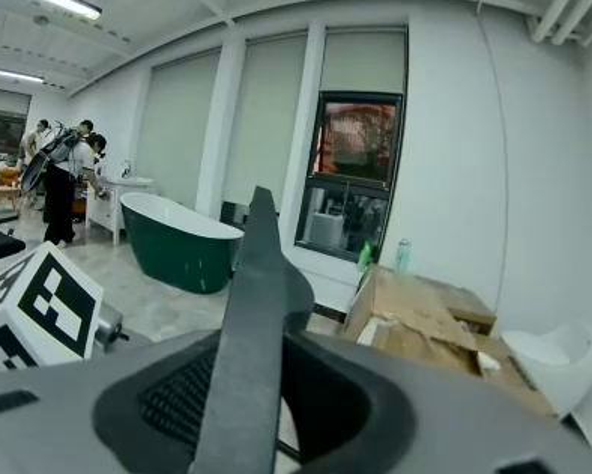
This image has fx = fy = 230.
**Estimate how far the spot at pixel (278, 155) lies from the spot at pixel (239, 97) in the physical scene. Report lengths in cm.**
My estimate is 81.7 cm.

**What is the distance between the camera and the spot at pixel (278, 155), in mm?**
Close to 1955 mm.

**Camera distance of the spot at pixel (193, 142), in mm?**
Close to 2236 mm.

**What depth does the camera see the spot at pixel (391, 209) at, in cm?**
Looks like 161.0 cm.

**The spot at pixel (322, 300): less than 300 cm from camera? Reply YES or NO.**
YES.

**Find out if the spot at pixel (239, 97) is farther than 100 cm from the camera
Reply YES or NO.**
YES.

